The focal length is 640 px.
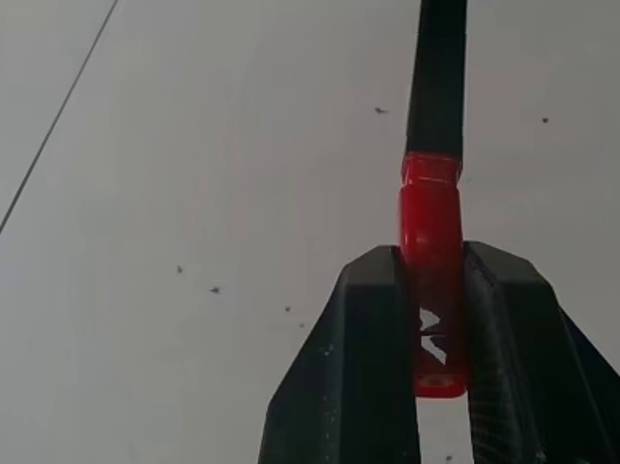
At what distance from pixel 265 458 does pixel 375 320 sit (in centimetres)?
1.9

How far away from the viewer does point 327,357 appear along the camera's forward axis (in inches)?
2.84

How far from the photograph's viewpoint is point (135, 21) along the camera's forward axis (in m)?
0.36

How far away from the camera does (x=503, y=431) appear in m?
0.07

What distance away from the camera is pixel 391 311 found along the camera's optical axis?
0.07 meters

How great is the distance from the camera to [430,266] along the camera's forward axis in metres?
0.09

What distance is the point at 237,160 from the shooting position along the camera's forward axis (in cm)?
24.7

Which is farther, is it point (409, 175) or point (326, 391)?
point (409, 175)

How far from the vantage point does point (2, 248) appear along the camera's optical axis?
0.881 ft

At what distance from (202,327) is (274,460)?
143 millimetres

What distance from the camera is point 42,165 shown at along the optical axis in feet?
0.97

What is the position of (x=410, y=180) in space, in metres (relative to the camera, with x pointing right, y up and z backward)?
(0.016, 0.008, -0.100)

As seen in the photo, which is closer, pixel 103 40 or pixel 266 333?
pixel 266 333

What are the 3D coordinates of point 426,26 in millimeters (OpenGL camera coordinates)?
(21, 37, -111)

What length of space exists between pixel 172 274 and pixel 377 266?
5.87 inches

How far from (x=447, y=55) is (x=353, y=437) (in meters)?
0.07

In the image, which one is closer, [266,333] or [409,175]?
[409,175]

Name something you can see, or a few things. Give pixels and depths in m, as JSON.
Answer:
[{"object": "marker", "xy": [436, 53], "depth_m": 0.109}, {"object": "cap", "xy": [430, 248], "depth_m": 0.094}]
